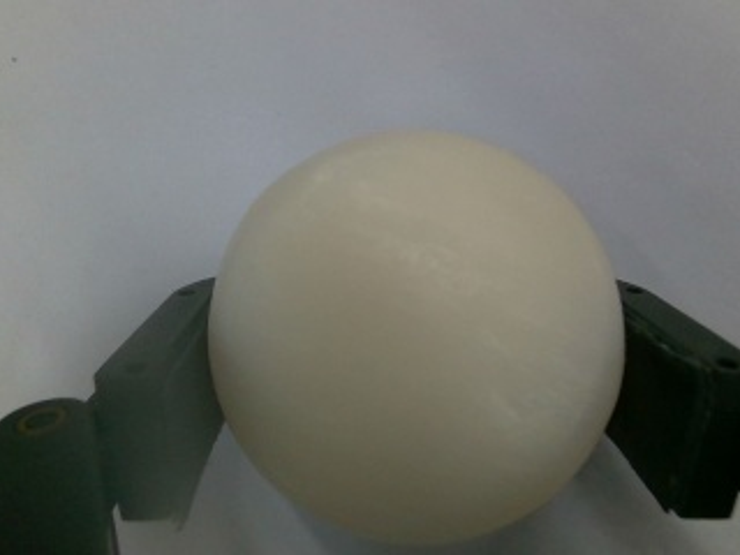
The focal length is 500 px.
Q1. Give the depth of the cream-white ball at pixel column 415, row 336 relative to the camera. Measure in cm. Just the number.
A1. 6.6

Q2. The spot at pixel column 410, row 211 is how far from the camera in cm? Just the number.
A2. 6.9

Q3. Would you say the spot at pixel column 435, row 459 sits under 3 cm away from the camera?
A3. Nope

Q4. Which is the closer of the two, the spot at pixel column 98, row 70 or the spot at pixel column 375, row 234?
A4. spot at pixel column 375, row 234

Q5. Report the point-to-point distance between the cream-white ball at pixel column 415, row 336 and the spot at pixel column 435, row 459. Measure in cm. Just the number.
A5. 1.6

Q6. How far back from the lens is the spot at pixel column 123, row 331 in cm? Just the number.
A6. 11.5

